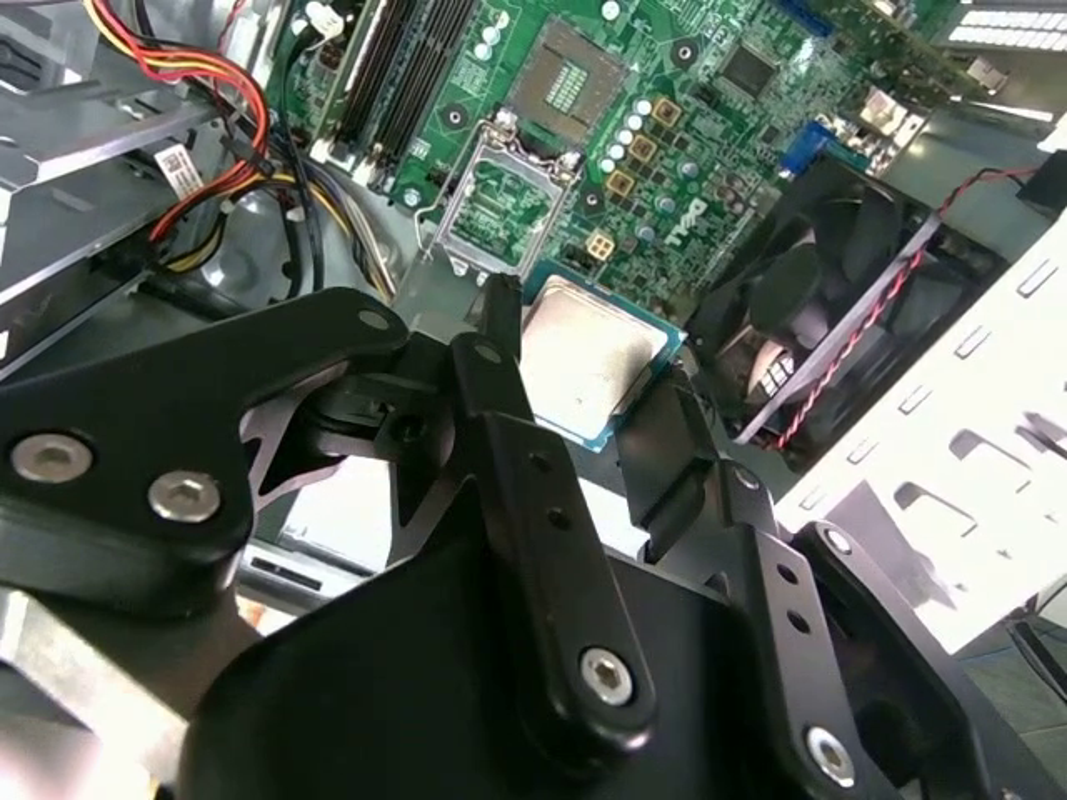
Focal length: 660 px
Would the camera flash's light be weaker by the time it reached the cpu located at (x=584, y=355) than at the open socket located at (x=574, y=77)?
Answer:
No
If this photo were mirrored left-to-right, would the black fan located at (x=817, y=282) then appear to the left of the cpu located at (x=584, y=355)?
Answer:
Yes
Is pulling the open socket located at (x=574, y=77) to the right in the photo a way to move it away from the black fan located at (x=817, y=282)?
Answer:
No
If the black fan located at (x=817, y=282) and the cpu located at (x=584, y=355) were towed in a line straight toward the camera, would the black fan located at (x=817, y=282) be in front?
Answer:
No
